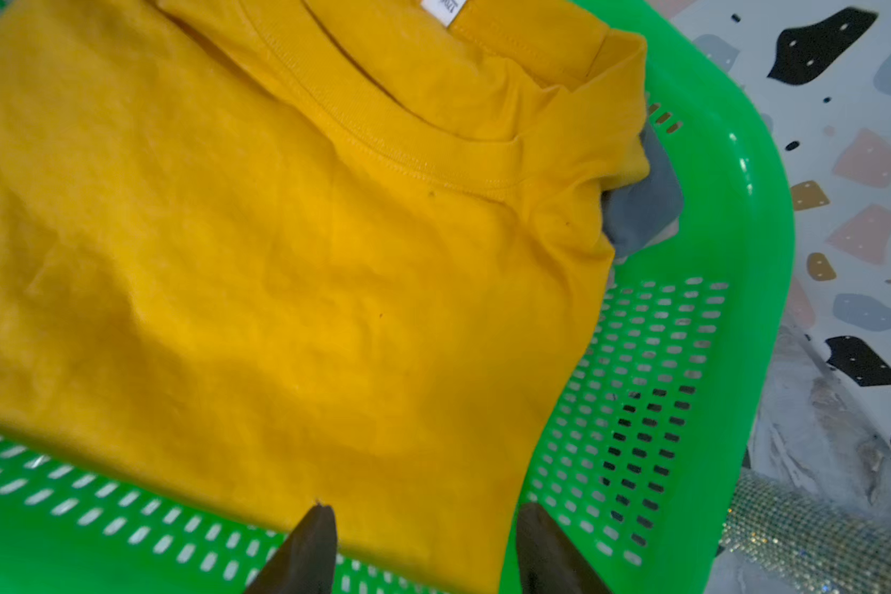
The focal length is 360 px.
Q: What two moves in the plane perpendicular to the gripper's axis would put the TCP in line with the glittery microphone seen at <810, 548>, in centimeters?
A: The gripper should go 14.6 centimeters to the right and 4.7 centimeters down.
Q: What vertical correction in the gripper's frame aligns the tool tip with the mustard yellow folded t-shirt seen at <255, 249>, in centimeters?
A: Move 4.8 centimeters up.
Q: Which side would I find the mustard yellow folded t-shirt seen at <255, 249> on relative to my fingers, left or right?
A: Pretty sure it's left.
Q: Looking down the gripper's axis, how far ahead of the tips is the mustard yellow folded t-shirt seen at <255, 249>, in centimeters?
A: It's 7.4 centimeters.
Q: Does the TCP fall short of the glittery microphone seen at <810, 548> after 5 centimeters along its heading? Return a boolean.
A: false
